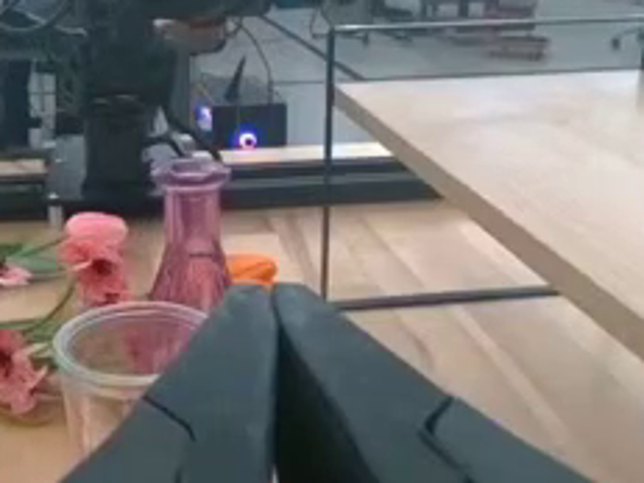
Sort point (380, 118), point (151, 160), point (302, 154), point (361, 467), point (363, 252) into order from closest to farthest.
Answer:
point (361, 467) < point (380, 118) < point (363, 252) < point (151, 160) < point (302, 154)

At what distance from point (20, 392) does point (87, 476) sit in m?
0.392

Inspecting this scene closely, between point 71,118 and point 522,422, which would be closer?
point 522,422

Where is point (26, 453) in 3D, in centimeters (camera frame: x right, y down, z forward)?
(-14.2, 10.1, 42.7)

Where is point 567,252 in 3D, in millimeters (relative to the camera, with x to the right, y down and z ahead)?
(73, 3, 290)

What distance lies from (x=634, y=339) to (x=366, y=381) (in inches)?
7.61

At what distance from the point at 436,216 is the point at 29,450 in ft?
1.337

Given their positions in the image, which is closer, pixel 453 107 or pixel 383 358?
pixel 383 358

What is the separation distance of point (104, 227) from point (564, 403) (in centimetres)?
32.6

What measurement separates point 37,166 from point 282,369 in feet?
2.473

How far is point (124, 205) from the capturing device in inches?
28.09

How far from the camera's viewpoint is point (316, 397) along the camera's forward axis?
0.084m

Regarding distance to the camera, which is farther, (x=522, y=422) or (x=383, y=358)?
(x=522, y=422)

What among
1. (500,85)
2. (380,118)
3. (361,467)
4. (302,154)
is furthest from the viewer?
(302,154)

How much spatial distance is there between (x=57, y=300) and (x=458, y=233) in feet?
1.010

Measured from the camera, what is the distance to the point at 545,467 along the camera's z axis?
0.223 ft

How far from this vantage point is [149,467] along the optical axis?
0.064 metres

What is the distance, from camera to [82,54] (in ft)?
2.223

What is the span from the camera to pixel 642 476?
43.7cm

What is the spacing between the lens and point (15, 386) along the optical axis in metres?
0.427

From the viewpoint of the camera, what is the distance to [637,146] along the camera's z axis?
0.398 m

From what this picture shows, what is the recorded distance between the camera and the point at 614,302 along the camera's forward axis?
26.3 centimetres

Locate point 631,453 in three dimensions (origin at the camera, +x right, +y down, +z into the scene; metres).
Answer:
(0.141, 0.098, 0.452)
